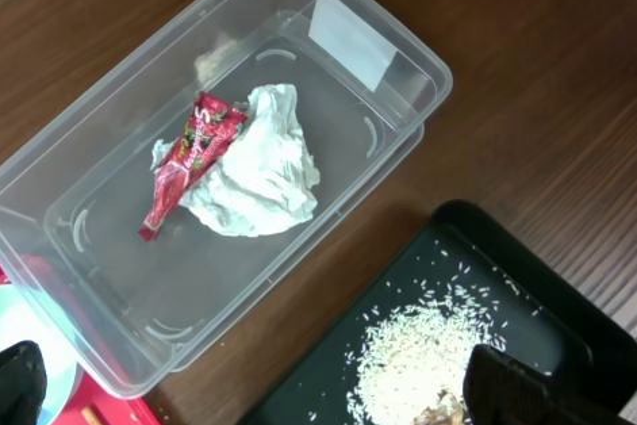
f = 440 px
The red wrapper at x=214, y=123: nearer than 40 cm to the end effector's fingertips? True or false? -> True.
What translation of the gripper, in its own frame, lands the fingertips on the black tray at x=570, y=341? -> 26.1 cm right, 18.3 cm down and 21.1 cm forward.
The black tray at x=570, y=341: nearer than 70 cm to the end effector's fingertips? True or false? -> True.
